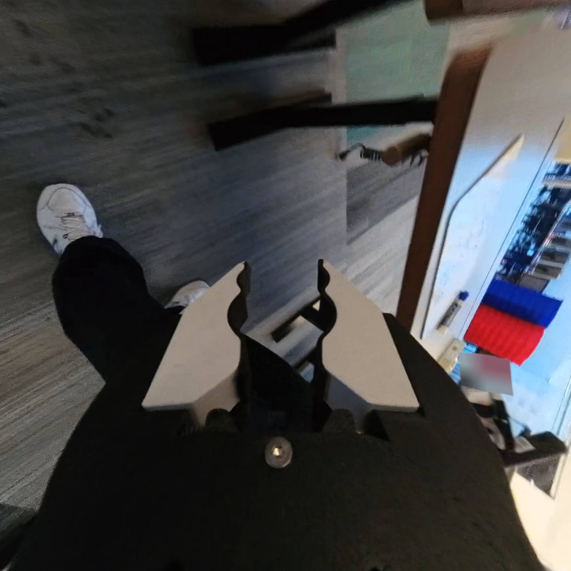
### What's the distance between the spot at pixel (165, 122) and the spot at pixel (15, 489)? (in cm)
Roughly 130.9 cm.

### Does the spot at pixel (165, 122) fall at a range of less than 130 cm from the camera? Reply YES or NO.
YES.

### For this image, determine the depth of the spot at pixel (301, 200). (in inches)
The camera is 45.0 in from the spot at pixel (301, 200).

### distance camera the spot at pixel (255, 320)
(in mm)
Roughly 1270 mm from the viewpoint.

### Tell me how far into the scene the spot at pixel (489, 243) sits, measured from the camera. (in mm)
Roughly 574 mm.

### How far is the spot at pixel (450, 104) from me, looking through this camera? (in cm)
I'd estimate 22.7 cm.

